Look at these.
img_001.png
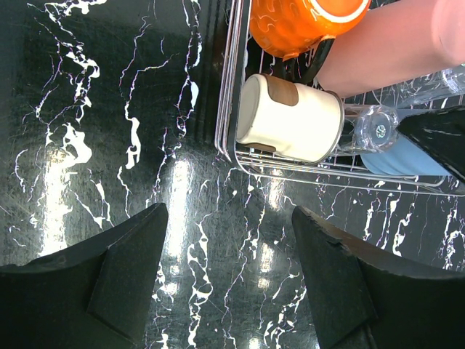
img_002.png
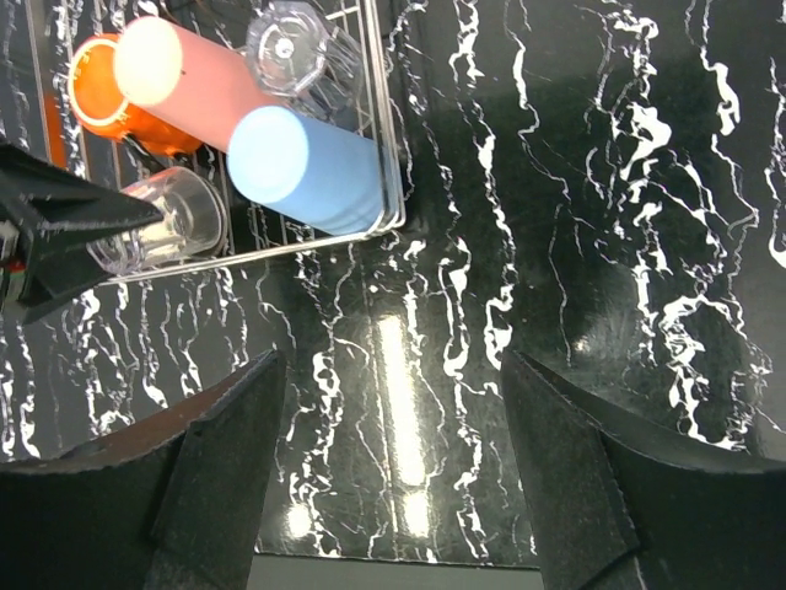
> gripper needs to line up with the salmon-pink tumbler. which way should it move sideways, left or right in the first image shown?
Right
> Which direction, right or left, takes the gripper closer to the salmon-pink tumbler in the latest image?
Left
